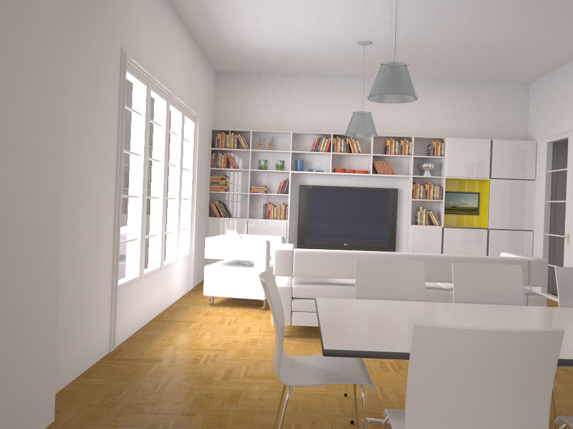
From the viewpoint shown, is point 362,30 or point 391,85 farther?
point 362,30

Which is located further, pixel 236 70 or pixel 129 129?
pixel 236 70

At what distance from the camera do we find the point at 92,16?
155 inches

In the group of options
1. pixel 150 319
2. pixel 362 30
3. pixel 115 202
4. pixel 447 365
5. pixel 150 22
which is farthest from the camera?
pixel 362 30

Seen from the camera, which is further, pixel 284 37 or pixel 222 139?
pixel 222 139

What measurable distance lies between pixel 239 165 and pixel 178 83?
2893 millimetres

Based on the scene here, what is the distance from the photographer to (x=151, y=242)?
5944mm

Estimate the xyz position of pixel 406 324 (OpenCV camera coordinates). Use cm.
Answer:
(58, 53, 268)

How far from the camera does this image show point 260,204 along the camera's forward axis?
9.40 metres

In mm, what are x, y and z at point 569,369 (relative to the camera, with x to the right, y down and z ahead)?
(2350, 1288, 4574)

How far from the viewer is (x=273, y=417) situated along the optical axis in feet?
11.0

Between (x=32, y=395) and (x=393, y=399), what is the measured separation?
221cm

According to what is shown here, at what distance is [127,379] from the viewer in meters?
3.95

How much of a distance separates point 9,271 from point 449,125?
810cm

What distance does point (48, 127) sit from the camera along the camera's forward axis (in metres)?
2.95

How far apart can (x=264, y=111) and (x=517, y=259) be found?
17.8ft

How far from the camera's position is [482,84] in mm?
9352

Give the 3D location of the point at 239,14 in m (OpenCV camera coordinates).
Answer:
(-0.56, -2.36, 6.49)

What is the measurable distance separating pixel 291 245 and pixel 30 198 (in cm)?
330

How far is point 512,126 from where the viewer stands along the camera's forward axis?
30.7 ft

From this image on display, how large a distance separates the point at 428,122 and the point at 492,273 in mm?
6039

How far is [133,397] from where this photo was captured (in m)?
3.60

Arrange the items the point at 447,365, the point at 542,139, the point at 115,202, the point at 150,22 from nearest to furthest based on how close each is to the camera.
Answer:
the point at 447,365 → the point at 115,202 → the point at 150,22 → the point at 542,139
